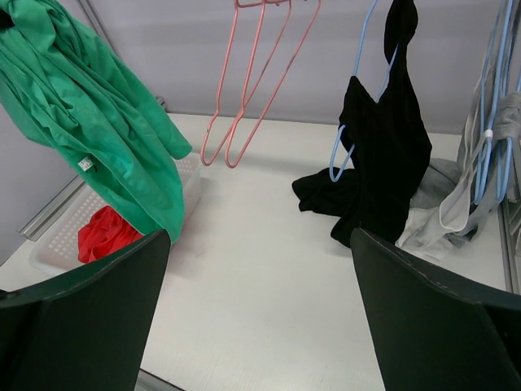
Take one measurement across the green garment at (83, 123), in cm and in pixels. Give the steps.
Physical span: about 17.0 cm
Endpoints: (57, 150), (133, 74)
Span in the image = sqrt((133 - 57)^2 + (150 - 74)^2) = 107 px
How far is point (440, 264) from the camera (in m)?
0.557
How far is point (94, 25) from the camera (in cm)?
94.4
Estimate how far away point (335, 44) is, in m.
0.739
